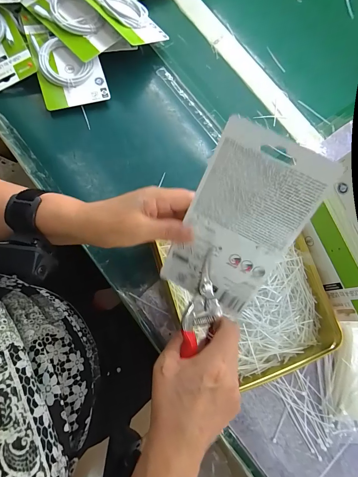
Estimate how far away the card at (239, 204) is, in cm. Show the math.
Endpoints: (306, 149), (225, 314)
Real span ≈ 17.7 cm
Span in the image = sqrt((306 - 225)^2 + (314 - 149)^2) = 184 px
Focal length ≈ 270 px
Depth = focal length * real span / span in the image = 270 * 17.7 / 184 = 26.0 cm
